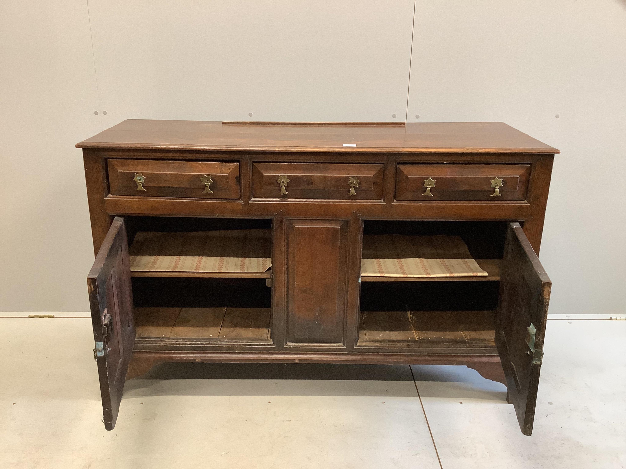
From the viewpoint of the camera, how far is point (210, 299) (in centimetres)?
240

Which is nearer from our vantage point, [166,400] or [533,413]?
[533,413]

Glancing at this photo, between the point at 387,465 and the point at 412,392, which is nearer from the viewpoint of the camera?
the point at 387,465

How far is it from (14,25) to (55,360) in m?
1.53

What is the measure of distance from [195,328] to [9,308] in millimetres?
1277

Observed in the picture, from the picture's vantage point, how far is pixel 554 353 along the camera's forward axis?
248 centimetres

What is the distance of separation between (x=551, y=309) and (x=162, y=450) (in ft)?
6.96

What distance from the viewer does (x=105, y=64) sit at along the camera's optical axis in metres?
2.34

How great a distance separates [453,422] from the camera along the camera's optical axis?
2043mm

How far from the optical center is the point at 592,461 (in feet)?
6.11

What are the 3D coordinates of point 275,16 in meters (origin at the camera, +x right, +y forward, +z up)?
(-0.17, 2.29, 0.98)

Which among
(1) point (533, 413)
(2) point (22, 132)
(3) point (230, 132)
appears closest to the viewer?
(1) point (533, 413)

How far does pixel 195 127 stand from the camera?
216cm

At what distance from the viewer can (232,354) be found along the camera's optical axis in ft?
6.80

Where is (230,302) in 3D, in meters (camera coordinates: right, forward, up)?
(-0.38, 2.37, -0.32)

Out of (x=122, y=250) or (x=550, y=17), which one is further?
(x=550, y=17)

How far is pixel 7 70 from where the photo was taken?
2346 mm

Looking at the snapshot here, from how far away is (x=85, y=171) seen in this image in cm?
182

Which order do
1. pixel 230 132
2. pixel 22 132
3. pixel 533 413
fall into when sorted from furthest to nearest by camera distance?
pixel 22 132 → pixel 230 132 → pixel 533 413

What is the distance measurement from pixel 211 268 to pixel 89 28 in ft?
4.14

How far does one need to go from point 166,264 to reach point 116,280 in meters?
0.26

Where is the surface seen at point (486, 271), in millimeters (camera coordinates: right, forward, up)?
(680, 1997, -147)

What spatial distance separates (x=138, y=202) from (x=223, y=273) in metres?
0.41
